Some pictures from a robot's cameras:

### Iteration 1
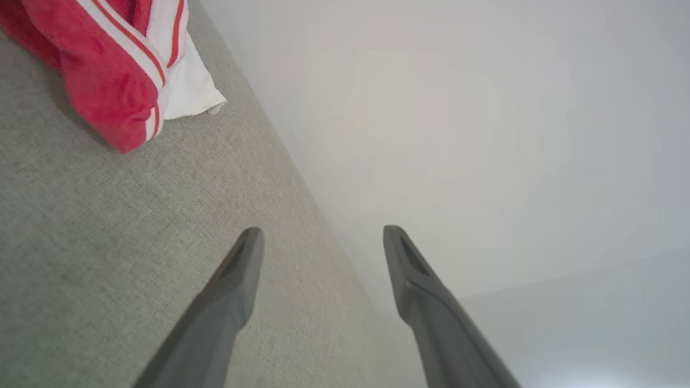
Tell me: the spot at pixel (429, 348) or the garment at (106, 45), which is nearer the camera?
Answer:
spot at pixel (429, 348)

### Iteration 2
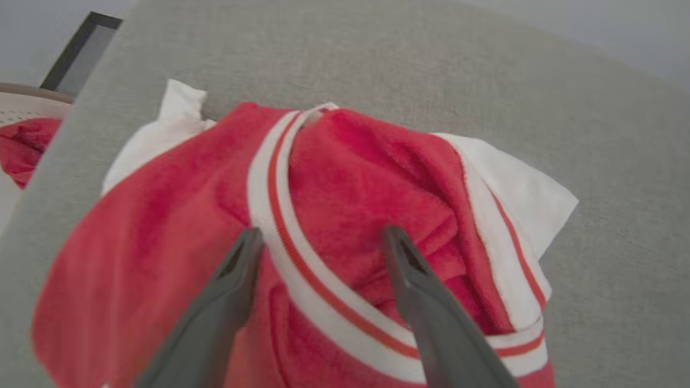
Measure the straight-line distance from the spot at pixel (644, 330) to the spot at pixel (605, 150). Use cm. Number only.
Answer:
12.8
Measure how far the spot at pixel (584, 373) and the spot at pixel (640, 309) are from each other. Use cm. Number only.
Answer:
6.2
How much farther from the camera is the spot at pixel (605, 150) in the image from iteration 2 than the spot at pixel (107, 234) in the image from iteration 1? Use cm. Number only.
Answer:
9.1

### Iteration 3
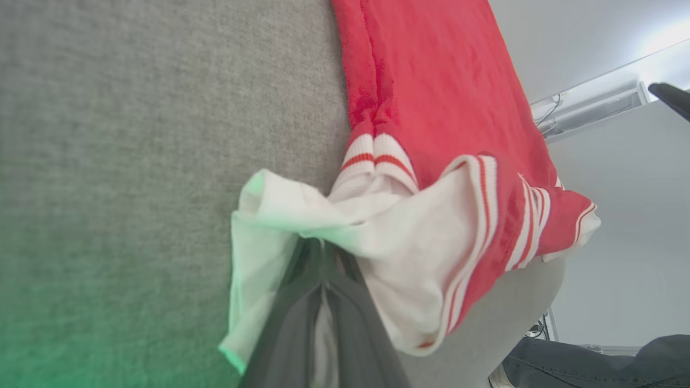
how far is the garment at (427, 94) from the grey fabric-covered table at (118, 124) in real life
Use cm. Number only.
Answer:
14.9
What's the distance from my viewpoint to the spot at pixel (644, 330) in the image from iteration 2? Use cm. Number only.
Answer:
19.7
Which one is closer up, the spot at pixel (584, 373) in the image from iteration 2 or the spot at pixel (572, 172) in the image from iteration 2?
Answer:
spot at pixel (584, 373) in the image from iteration 2
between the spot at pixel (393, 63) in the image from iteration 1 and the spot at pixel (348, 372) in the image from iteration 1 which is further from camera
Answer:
spot at pixel (393, 63) in the image from iteration 1
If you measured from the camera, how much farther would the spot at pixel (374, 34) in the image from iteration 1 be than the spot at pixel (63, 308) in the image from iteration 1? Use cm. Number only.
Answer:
32.0
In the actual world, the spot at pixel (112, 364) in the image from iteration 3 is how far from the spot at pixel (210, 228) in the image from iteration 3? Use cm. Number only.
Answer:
3.9
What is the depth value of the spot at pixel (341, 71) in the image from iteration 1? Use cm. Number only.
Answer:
47.8
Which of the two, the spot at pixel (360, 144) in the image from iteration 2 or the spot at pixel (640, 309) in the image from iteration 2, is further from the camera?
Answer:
spot at pixel (640, 309) in the image from iteration 2
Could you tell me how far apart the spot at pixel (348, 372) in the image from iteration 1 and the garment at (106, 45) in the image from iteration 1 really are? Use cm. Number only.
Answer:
35.3
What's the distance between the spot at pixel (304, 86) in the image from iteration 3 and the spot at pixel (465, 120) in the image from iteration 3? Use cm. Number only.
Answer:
12.9
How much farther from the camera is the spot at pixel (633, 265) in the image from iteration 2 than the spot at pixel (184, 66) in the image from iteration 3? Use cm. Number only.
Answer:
12.4
